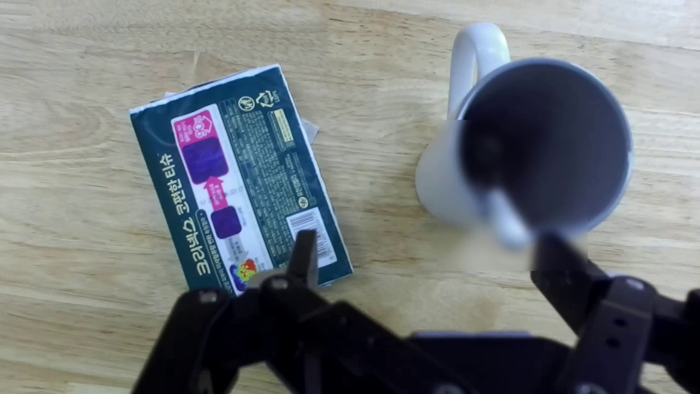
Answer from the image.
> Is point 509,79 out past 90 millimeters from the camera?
Yes
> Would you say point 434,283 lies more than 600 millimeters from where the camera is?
No
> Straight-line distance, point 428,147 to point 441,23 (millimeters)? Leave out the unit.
122
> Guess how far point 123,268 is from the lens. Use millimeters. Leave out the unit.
298
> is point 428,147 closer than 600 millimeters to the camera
Yes
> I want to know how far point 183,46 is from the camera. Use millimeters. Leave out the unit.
310
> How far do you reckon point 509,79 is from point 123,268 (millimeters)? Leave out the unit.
289
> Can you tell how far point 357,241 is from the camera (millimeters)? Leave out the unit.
305
